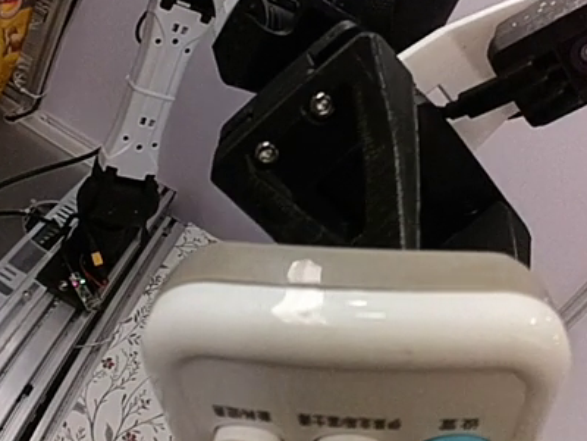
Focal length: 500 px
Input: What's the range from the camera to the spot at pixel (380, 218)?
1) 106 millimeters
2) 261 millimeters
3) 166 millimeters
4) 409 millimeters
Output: 1) 106 millimeters
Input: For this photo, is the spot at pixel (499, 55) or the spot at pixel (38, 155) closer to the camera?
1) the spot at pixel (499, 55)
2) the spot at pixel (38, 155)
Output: 1) the spot at pixel (499, 55)
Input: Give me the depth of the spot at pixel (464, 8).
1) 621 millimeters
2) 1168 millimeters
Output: 1) 621 millimeters
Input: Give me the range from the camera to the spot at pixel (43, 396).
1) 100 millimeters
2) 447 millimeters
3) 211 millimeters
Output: 2) 447 millimeters
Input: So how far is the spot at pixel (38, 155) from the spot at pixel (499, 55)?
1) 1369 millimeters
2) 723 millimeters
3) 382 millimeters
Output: 2) 723 millimeters
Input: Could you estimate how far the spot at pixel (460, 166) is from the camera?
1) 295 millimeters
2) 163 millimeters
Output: 2) 163 millimeters
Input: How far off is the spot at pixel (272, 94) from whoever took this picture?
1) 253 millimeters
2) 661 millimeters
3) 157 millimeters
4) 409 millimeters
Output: 3) 157 millimeters
